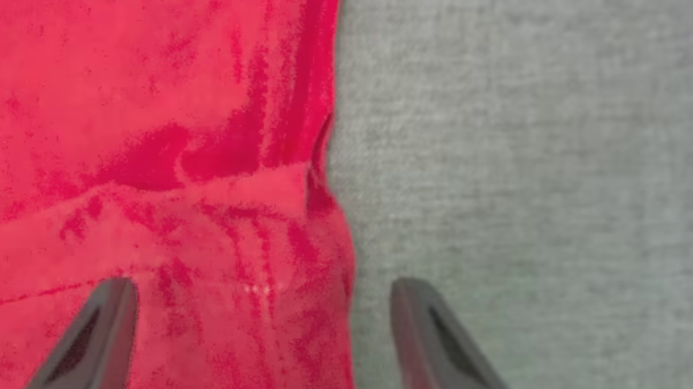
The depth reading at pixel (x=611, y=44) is 5.4 inches.
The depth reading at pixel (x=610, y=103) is 5.3 inches.
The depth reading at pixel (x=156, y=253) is 4.6 inches.
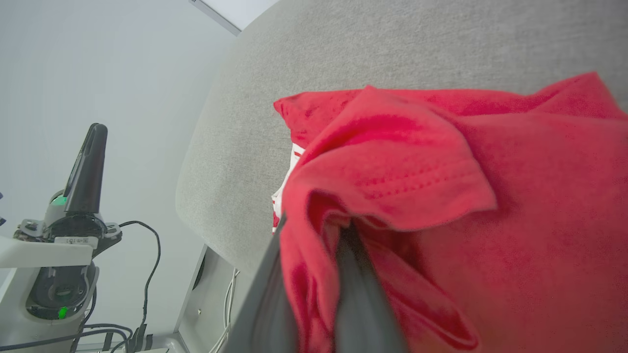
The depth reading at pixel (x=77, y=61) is 26.6 inches.
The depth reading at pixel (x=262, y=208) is 11.4 inches.
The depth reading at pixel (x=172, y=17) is 31.7 inches.
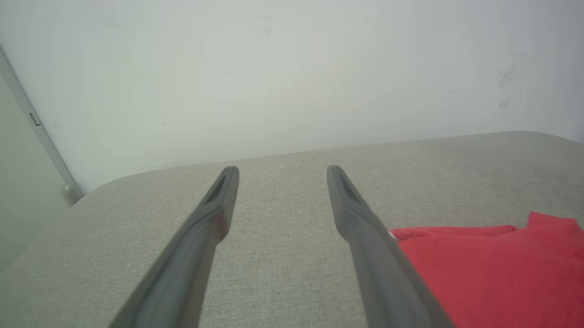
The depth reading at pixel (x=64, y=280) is 9.4 inches.
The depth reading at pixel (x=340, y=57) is 23.3 inches.
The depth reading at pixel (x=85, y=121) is 23.9 inches.
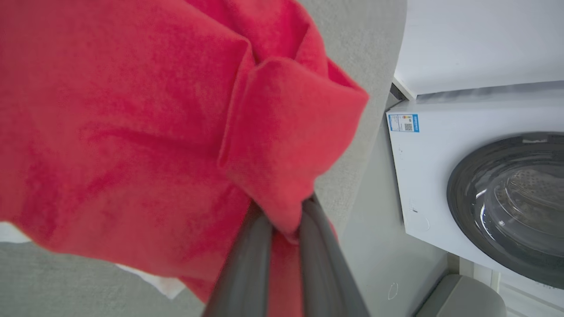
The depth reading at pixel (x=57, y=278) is 5.0 inches.
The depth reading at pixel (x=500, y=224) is 24.7 inches.
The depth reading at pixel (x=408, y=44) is 23.4 inches.
